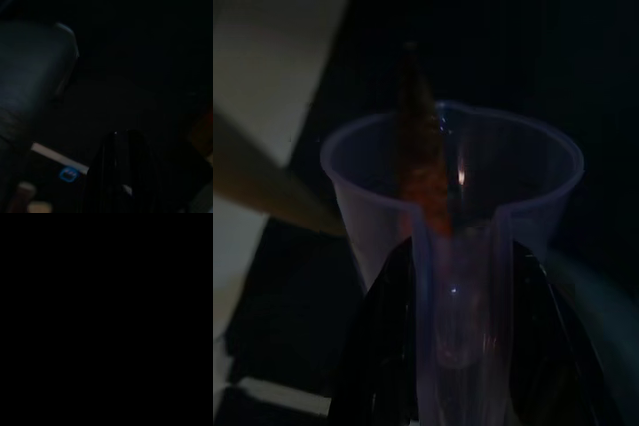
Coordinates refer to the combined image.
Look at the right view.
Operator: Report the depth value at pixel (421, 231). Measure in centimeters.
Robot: It's roughly 10.1 cm from the lens.
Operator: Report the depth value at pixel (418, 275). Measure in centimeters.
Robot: It's roughly 8.6 cm from the lens.
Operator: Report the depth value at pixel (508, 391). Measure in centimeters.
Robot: It's roughly 7.9 cm from the lens.
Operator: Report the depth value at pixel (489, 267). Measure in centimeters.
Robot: It's roughly 9.3 cm from the lens.
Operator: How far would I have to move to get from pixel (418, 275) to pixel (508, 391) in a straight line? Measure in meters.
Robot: 0.032 m
